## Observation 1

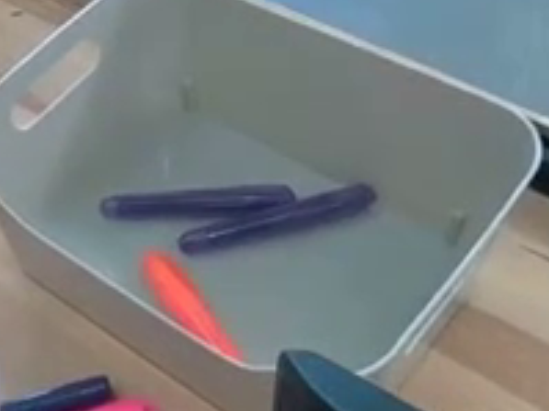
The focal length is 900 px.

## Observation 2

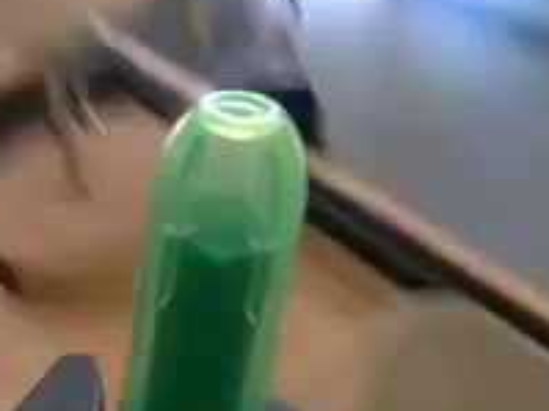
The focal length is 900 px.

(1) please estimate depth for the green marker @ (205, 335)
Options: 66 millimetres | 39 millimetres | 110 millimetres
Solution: 66 millimetres
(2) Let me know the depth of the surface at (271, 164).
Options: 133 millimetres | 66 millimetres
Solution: 66 millimetres
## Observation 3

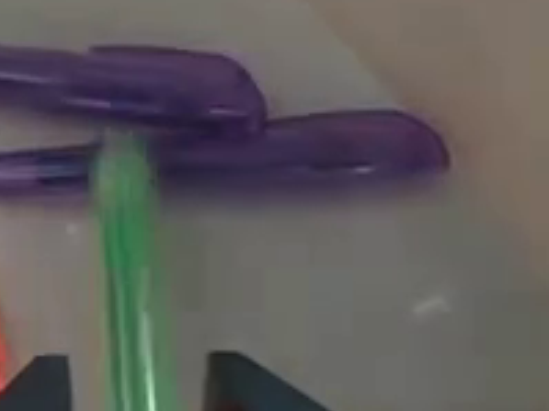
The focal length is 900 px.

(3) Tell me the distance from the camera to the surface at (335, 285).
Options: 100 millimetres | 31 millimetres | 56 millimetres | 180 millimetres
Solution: 180 millimetres
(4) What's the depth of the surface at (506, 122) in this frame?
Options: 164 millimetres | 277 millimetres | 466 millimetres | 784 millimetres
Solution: 164 millimetres
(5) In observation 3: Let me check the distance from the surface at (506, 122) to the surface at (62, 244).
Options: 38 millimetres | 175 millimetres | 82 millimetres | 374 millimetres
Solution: 82 millimetres
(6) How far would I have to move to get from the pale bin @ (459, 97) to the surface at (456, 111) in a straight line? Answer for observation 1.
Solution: 7 millimetres
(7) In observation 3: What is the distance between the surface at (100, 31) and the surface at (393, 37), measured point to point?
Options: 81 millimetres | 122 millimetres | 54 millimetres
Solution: 54 millimetres
